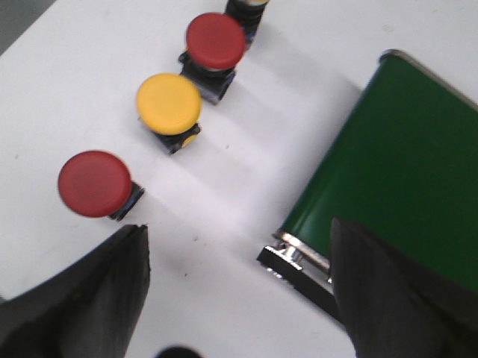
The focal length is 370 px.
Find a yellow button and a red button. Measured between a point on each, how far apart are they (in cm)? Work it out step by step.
Yellow button: at (168, 98), depth ≈ 21.8 cm
Red button: at (95, 183), depth ≈ 20.3 cm
Difference in the image plane ≈ 6.2 cm
Depth difference = 21.8 - 20.3 = 1.5 cm
Straight-line distance = √(difference in the image plane² + depth difference²) = √(6.2² + 1.5²) = 6.4 cm
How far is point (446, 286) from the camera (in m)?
0.077
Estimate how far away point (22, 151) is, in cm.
26.9
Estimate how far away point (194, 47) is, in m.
0.227
